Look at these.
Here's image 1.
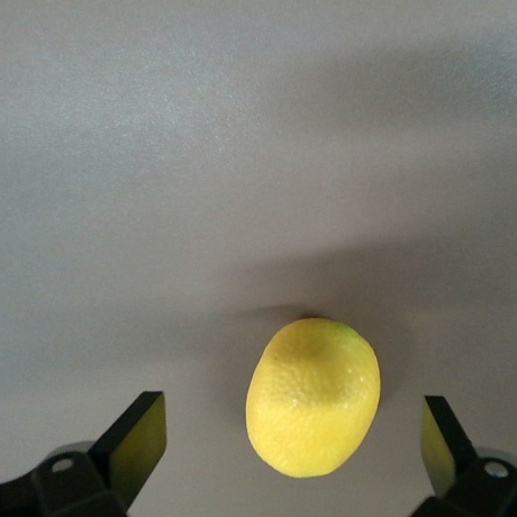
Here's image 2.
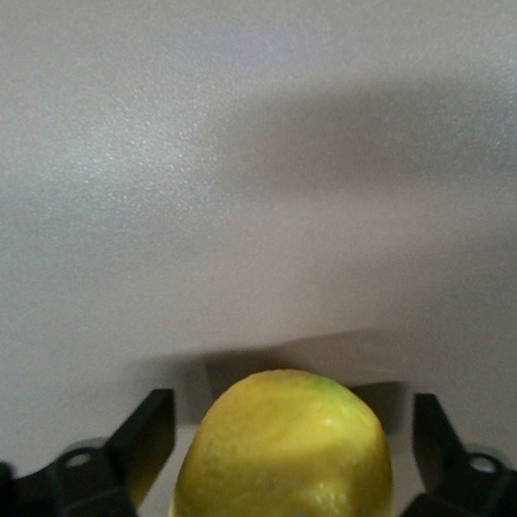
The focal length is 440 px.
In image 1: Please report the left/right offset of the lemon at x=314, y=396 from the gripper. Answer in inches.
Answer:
0.3 inches to the right
